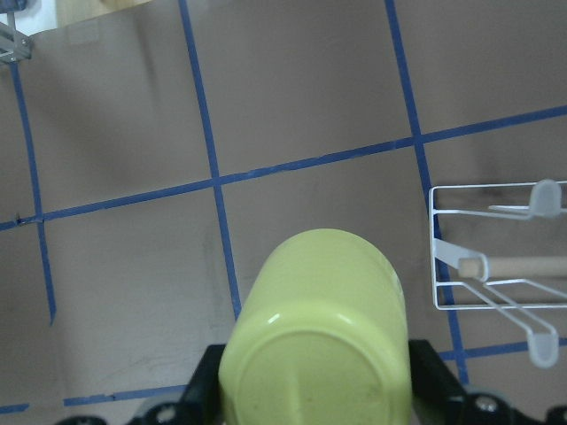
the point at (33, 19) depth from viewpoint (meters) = 0.539
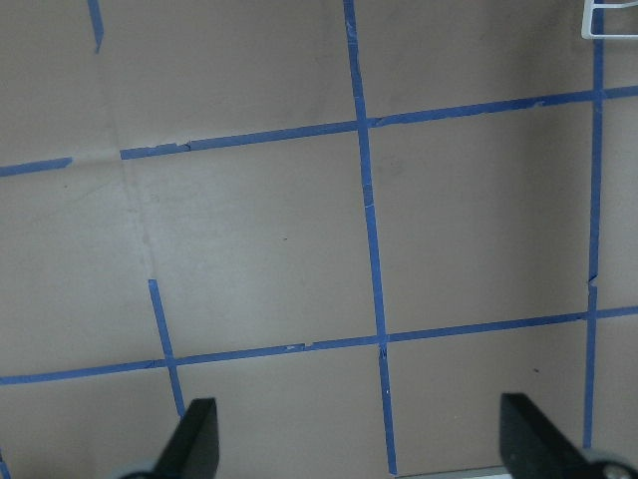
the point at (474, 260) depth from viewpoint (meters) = 0.508
